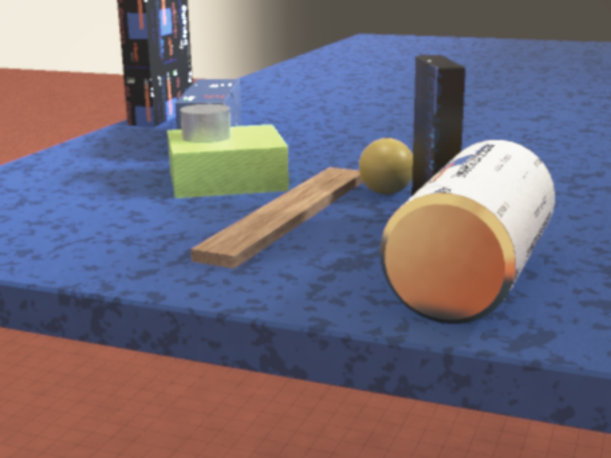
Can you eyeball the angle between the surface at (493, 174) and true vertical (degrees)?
71
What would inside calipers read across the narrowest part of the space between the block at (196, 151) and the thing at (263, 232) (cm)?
1.3
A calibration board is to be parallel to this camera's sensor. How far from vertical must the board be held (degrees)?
19
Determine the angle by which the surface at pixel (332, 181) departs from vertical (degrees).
89
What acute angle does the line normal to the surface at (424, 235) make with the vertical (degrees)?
90
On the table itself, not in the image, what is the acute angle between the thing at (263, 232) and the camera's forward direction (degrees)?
26
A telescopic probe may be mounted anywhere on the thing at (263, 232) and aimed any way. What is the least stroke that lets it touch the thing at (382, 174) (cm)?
1.0
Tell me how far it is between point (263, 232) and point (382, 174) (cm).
11.7
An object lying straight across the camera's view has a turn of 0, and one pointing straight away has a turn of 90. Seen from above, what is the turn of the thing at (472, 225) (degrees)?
67
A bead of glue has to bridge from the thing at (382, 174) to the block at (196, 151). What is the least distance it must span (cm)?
5.1
